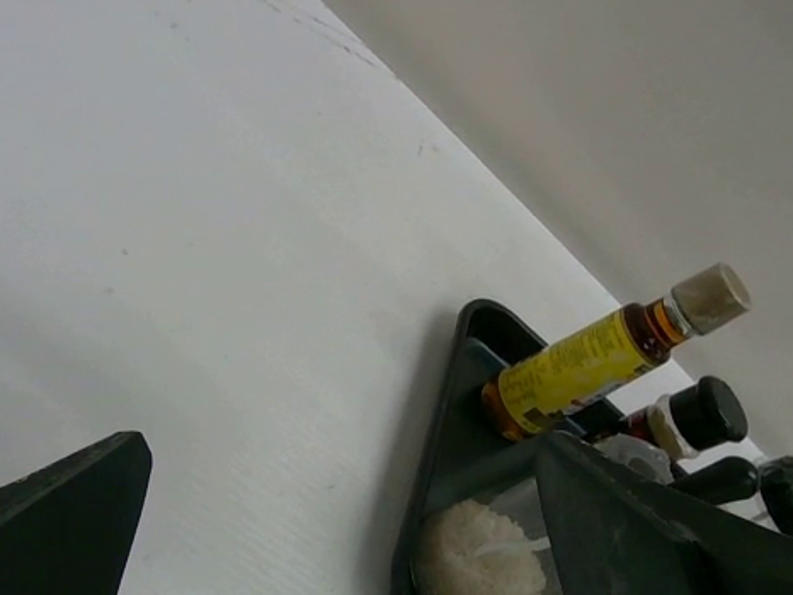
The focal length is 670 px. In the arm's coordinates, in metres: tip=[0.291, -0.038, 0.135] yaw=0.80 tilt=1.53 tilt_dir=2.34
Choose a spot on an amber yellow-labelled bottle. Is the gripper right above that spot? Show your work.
Amber yellow-labelled bottle: pixel (533, 393)
Going straight down, the gripper lands at: (120, 589)
Error right in the picture ≈ 0.192 m
Error up in the picture ≈ 0.139 m
Picture right, in the arm's axes = (cos(yaw), sin(yaw)) = (cos(0.80), sin(0.80)) = (0.697, 0.717)
Picture up, in the arm's axes = (-sin(yaw), cos(yaw)) = (-0.717, 0.697)
Move = error right × picture right + error up × picture up = 0.192 × (0.697, 0.717) + 0.139 × (-0.717, 0.697) = (0.034, 0.235) m
Target = tip + move = (0.291, -0.038) + (0.034, 0.235) = (0.325, 0.197) m
Distance to move = √(0.034² + 0.235²) = 0.237 m
Lined up (within 0.02 m)? 0.237 ≥ 0.02, so no
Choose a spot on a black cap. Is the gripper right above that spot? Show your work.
Black cap: pixel (707, 410)
Going straight down, the gripper lands at: (120, 589)
Error right in the picture ≈ 0.261 m
Error up in the picture ≈ 0.124 m
Picture right, in the arm's axes = (cos(yaw), sin(yaw)) = (cos(0.80), sin(0.80)) = (0.697, 0.717)
Picture up, in the arm's axes = (-sin(yaw), cos(yaw)) = (-0.717, 0.697)
Move = error right × picture right + error up × picture up = 0.261 × (0.697, 0.717) + 0.124 × (-0.717, 0.697) = (0.093, 0.274) m
Target = tip + move = (0.291, -0.038) + (0.093, 0.274) = (0.384, 0.236) m
Distance to move = √(0.093² + 0.274²) = 0.289 m
Lined up (within 0.02 m)? 0.289 ≥ 0.02, so no
